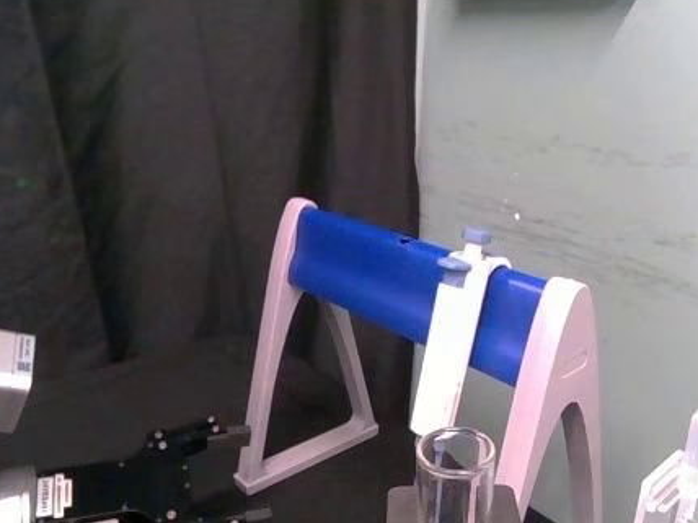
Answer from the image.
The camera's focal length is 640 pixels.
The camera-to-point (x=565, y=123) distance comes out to 80.6 cm.
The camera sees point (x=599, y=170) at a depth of 78.2 cm.
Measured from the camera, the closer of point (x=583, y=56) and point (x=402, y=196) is point (x=583, y=56).
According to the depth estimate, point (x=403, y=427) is 73.6 cm from the camera.
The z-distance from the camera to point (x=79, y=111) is 79.4 cm.
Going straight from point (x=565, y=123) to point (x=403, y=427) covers 43.1 cm.
